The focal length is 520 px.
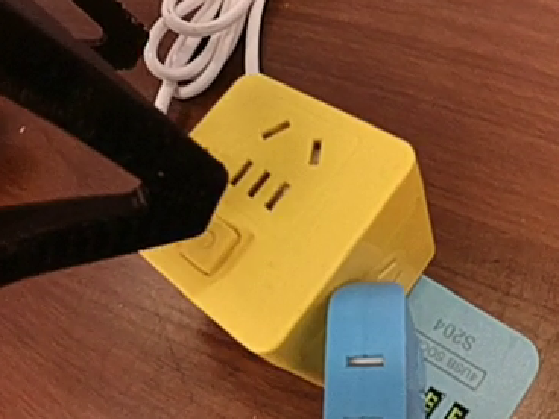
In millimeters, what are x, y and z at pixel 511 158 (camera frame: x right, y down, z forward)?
(100, -21, 207)

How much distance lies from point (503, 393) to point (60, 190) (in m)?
0.237

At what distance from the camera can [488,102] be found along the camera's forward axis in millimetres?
221

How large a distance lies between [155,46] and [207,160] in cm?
19.0

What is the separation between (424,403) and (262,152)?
0.301ft

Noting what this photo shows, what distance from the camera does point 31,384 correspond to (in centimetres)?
22.3

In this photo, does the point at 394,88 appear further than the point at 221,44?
No

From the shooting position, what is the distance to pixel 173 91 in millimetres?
260

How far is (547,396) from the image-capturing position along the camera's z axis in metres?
0.164

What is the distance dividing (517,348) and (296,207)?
0.089 metres

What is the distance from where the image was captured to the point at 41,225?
75mm

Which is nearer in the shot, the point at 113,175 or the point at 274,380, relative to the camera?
the point at 274,380

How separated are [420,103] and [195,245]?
150 millimetres

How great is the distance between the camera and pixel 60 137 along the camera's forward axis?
0.286 m

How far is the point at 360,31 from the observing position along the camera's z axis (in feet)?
0.850

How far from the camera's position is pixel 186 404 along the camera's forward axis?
0.200 m

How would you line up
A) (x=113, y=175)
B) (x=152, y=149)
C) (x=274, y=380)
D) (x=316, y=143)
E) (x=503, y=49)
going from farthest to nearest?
(x=113, y=175)
(x=503, y=49)
(x=274, y=380)
(x=316, y=143)
(x=152, y=149)

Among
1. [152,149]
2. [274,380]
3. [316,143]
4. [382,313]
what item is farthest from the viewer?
[274,380]

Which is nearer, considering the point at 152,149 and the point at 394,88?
the point at 152,149

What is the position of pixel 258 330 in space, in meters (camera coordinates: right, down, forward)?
(-0.005, 0.025, 0.107)

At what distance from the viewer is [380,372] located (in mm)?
96

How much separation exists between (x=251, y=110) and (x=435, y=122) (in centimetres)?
11.9

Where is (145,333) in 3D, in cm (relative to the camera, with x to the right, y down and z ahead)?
(-6.0, 5.4, 21.9)
